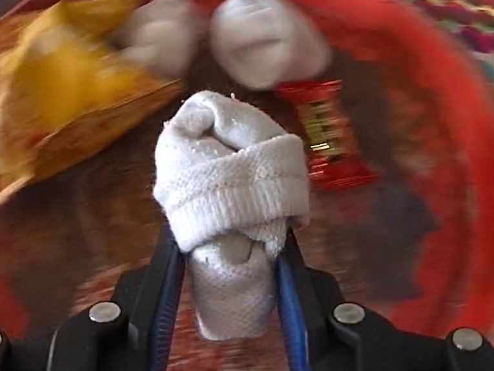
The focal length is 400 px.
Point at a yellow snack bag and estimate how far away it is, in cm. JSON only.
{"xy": [57, 91], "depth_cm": 16.6}
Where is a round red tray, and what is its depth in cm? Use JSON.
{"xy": [478, 137], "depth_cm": 18.8}
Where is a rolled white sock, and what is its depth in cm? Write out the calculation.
Location: (232, 175)
Opposite edges: (164, 214), (307, 219)
Size in the image = √((307 − 164)² + (219 − 214)²) = 143 px
Physical size ≈ 4.0 cm
Distance = focal length × physical size / size in the image = 400 × 4.0 / 143 = 11.2 cm
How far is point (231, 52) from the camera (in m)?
0.216
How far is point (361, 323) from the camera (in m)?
0.072
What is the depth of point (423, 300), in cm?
15.4
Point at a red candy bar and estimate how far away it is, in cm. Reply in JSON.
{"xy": [327, 130], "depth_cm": 19.0}
